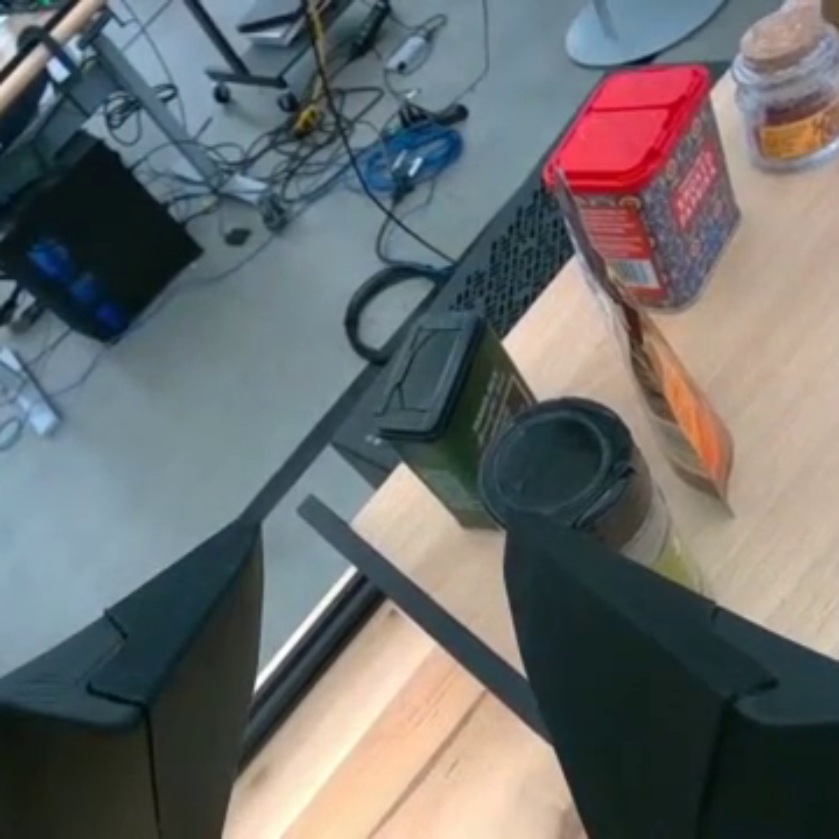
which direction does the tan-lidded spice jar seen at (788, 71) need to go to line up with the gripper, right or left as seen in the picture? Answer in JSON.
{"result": "left"}
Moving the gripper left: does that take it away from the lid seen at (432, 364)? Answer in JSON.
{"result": true}
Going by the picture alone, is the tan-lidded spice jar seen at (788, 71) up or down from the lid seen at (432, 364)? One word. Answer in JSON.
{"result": "up"}
